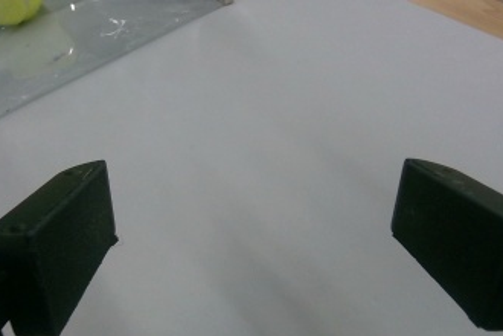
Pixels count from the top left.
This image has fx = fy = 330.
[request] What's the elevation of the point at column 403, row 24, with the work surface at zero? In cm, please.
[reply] 0.0 cm
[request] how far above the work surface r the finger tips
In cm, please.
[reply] 6.7 cm
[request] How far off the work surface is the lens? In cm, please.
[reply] 16.7 cm
